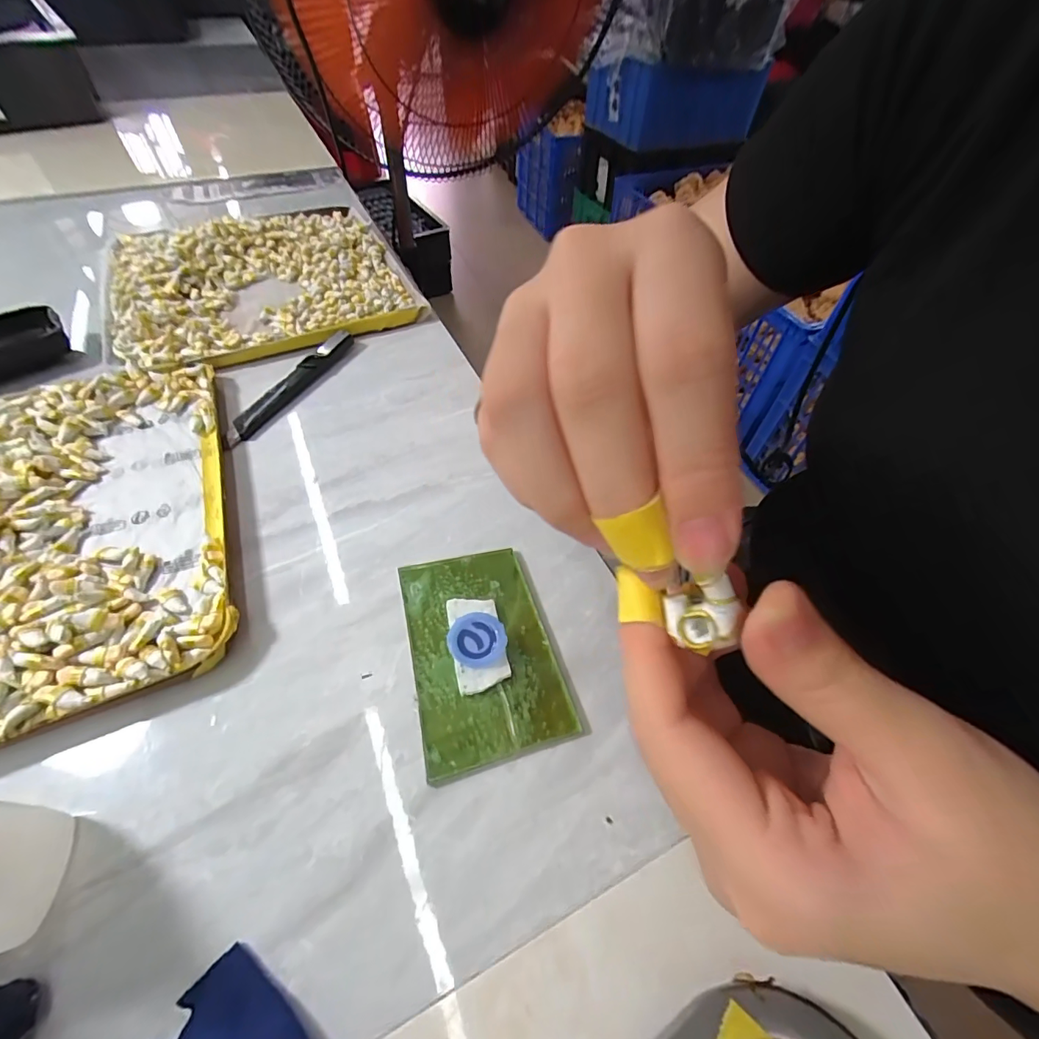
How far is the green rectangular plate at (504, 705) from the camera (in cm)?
22.5
